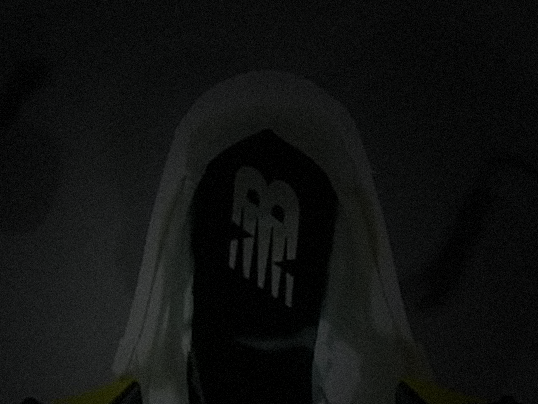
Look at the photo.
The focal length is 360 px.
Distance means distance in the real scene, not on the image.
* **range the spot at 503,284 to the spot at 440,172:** 3.4 in
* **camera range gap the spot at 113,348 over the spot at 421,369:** 3.7 in
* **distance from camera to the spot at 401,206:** 7.9 in
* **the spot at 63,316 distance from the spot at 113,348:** 1.5 in
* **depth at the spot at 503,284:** 7.8 in
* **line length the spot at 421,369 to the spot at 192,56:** 7.9 in
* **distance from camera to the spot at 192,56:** 8.1 in
